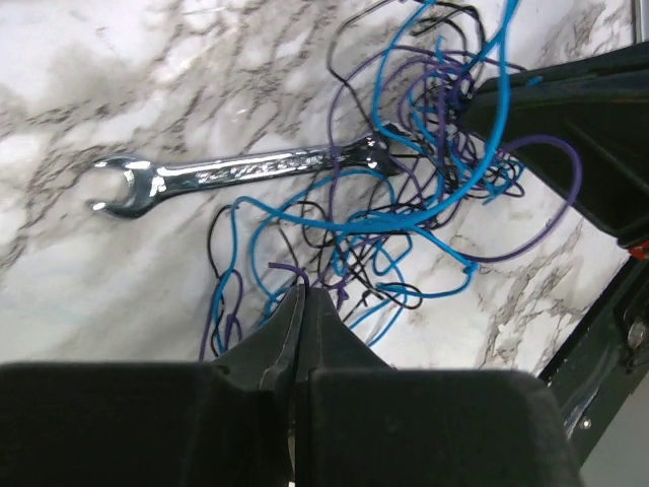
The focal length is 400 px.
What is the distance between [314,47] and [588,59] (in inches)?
4.32

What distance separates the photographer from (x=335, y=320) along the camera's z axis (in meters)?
0.11

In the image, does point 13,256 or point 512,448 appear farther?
point 13,256

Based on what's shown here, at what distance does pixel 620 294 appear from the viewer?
0.35 m

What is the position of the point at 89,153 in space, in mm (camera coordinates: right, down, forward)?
(-86, -34, 143)

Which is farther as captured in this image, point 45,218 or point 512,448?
point 45,218

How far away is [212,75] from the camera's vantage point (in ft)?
0.52

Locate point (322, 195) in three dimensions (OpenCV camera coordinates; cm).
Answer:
(-0.2, -2.6, 19.2)

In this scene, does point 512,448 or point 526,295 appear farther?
point 526,295

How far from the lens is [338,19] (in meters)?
0.18

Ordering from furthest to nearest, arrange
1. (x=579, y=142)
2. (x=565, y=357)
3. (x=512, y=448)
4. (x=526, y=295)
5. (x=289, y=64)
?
1. (x=565, y=357)
2. (x=526, y=295)
3. (x=289, y=64)
4. (x=579, y=142)
5. (x=512, y=448)

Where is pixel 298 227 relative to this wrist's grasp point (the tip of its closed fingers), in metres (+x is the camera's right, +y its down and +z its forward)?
(-0.007, -0.029, 0.040)

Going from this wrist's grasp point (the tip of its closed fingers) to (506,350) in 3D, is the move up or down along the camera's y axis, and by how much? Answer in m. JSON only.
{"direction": "down", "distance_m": 0.056}

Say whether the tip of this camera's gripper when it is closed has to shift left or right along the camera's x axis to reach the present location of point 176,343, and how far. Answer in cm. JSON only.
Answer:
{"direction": "left", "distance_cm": 5.8}

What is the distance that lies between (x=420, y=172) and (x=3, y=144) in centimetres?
18.2

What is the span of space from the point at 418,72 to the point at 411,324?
14.0 cm

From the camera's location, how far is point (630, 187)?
0.501ft

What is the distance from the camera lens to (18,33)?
0.419 feet

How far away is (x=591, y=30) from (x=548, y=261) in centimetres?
16.2

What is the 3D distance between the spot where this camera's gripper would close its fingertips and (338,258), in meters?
0.06

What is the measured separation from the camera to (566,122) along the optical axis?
0.15 m

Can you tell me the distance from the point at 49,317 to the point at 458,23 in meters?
0.24

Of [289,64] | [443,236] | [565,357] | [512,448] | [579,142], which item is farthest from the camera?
[565,357]

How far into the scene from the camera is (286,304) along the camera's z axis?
4.83 inches

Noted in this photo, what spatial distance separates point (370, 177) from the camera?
0.20m

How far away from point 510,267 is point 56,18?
27.5 cm

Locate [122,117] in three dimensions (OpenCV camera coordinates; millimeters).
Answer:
(-76, -49, 146)
